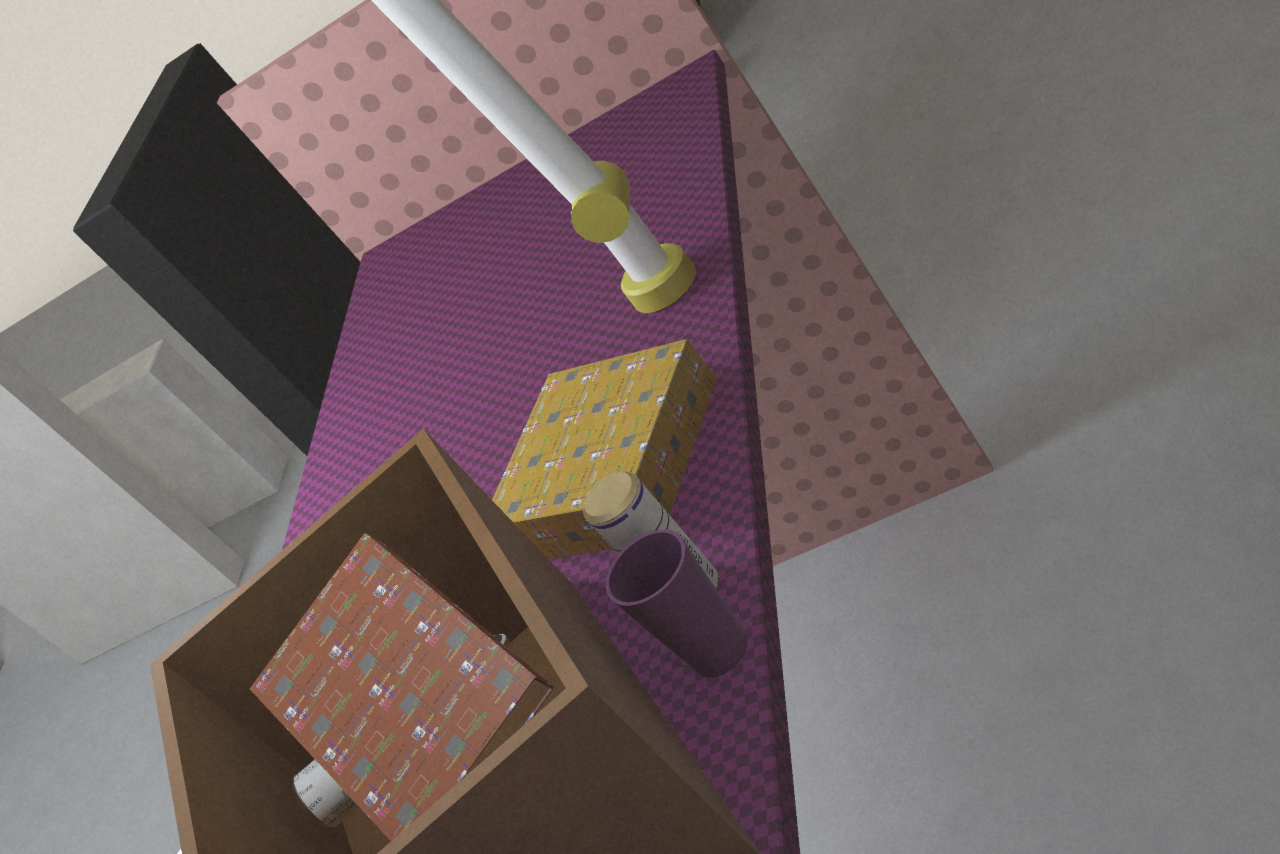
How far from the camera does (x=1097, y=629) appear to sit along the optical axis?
6.904 ft

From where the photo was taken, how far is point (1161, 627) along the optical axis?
204.6 centimetres

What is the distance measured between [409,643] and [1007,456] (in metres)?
1.63

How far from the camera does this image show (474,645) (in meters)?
0.99

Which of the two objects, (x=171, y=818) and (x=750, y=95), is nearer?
(x=750, y=95)

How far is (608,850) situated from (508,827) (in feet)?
0.25

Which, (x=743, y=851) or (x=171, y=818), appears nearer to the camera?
(x=743, y=851)

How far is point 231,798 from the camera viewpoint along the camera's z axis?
3.604ft

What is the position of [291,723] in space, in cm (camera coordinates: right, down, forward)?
(-25.3, 21.5, 104.4)

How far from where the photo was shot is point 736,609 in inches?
46.32

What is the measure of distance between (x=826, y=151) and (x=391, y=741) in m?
2.71

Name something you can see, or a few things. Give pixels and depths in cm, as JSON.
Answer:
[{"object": "cup", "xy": [678, 603], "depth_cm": 107.6}]

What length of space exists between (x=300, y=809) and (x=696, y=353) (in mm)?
551

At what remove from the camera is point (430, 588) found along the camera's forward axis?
103.7 centimetres

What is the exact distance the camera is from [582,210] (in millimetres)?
1485

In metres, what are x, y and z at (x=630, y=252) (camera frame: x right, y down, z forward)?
(-0.010, -0.186, 1.530)

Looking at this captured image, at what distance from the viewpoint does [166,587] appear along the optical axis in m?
3.65
